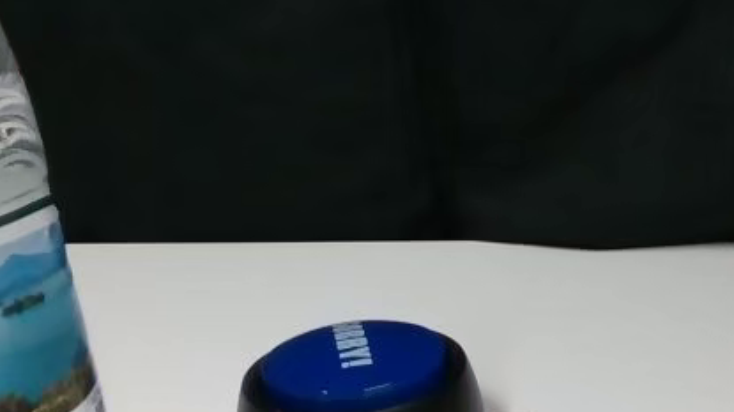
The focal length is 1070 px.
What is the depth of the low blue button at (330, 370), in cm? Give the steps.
Physical size: about 6.2 cm
Endpoints: (263, 377), (446, 358)
Size in the image = sqrt((446 - 263)^2 + (377 - 358)^2) = 184 px
Distance = focal length * physical size / size in the image = 1070 * 6.2 / 184 = 36.1 cm
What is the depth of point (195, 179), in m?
0.620
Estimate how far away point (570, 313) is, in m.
0.488
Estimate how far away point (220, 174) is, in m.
0.616
